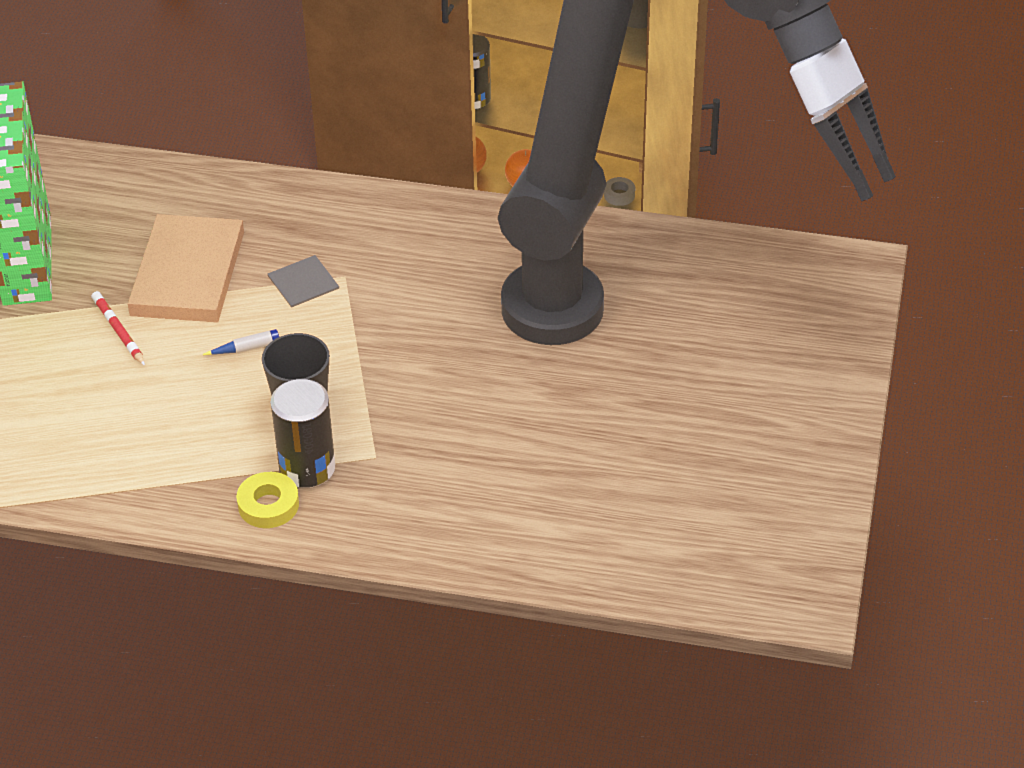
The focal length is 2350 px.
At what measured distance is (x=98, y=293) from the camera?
2961mm

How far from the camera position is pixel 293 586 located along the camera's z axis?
11.797 ft

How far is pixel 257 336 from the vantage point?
2895 millimetres

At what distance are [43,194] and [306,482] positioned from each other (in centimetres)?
58.2

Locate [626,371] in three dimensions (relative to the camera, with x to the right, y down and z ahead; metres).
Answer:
(0.140, -0.015, 2.872)

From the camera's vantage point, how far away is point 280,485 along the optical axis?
2.725 meters

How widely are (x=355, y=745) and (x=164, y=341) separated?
0.771 m

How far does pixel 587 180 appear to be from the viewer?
2.763 meters

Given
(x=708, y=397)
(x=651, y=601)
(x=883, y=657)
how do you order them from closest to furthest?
(x=651, y=601)
(x=708, y=397)
(x=883, y=657)

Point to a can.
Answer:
[303,432]

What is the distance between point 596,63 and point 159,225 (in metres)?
0.714

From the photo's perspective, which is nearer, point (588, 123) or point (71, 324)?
point (588, 123)

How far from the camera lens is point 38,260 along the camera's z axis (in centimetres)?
292.1

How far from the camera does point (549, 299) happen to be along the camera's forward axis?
2881mm

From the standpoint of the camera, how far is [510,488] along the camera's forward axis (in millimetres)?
2742

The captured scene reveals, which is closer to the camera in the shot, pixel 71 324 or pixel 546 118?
pixel 546 118

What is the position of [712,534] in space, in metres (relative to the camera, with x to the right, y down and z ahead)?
(0.229, 0.172, 2.689)

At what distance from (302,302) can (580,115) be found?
498 millimetres
